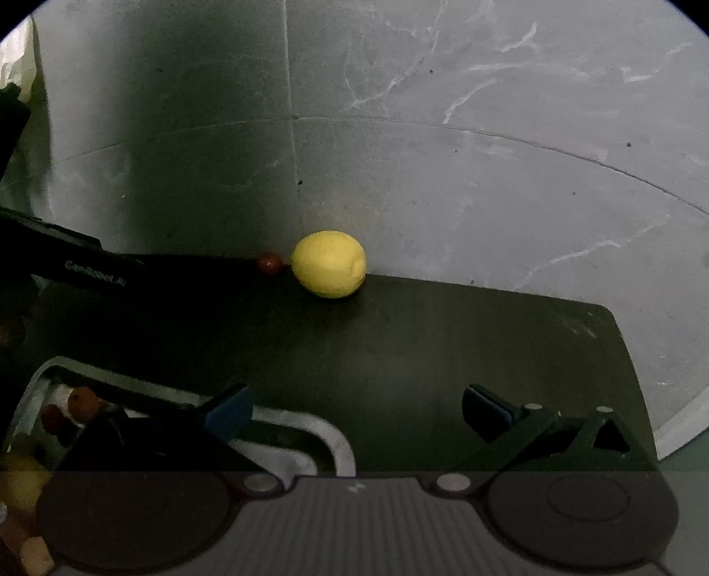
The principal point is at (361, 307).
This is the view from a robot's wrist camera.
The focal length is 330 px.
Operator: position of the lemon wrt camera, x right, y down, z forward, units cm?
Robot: [-2.1, -3.1, 22.1]
